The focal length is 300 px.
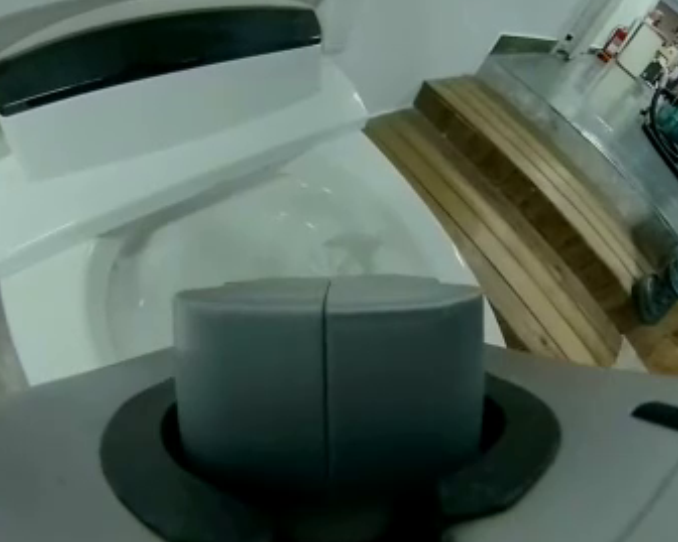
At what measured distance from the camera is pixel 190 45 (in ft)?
0.576

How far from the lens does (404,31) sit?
594 mm

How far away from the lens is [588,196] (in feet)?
2.732

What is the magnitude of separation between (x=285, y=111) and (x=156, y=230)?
0.208m

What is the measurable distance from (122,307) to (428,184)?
75.6 centimetres

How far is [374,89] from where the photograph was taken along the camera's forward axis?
74.3 centimetres

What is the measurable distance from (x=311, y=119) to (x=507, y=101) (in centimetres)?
104.5

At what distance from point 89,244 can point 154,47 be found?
0.168 metres

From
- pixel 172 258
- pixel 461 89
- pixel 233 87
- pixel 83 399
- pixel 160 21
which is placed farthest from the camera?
pixel 461 89

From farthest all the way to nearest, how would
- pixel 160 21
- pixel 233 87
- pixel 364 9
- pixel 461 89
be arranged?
1. pixel 461 89
2. pixel 364 9
3. pixel 233 87
4. pixel 160 21

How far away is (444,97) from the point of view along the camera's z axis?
2.764 feet

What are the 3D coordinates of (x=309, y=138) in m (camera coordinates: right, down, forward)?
(-0.031, -0.140, 0.299)

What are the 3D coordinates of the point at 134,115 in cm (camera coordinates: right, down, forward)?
(-15.7, -10.8, 18.1)

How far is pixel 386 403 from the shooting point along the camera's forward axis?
6.2 cm

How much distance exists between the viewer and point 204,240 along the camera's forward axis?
0.366m

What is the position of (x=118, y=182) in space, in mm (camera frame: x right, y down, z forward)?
(-176, -60, 201)

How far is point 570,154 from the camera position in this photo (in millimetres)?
906

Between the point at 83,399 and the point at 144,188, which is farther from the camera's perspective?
the point at 144,188

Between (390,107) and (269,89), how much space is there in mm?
751

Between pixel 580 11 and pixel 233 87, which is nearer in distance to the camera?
pixel 233 87

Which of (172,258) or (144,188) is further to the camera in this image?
(172,258)

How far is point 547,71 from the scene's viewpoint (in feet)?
3.510

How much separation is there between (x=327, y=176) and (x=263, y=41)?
6.48 inches
